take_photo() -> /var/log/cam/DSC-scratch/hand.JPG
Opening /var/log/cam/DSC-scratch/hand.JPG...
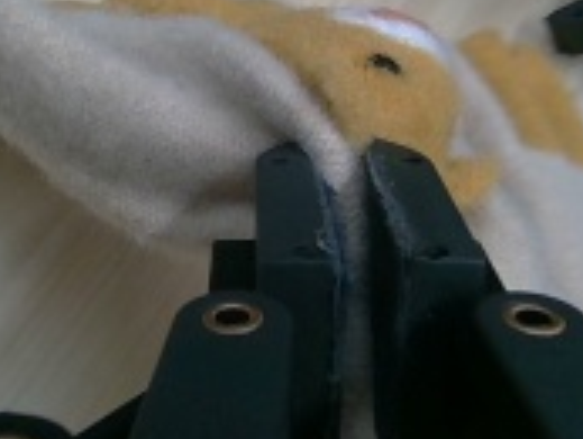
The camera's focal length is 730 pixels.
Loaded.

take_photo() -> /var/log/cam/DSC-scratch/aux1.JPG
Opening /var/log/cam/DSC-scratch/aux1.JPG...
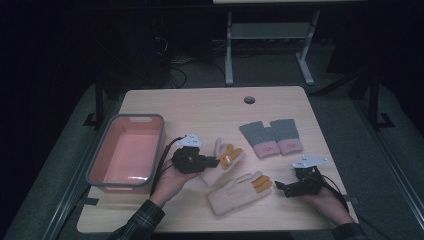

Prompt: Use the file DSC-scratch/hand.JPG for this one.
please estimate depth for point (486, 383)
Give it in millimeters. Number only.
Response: 71

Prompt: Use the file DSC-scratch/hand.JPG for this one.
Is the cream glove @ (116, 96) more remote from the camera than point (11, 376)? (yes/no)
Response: No

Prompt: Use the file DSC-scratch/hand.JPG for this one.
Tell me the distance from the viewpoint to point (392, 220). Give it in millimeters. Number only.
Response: 88

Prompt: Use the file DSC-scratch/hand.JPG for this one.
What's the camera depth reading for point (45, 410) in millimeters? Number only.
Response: 169

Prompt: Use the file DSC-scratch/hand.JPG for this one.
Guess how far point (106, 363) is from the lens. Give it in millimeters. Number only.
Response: 178

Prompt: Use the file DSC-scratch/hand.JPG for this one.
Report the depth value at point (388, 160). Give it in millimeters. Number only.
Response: 109

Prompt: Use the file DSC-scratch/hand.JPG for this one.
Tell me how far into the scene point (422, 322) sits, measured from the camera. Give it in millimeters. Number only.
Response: 81

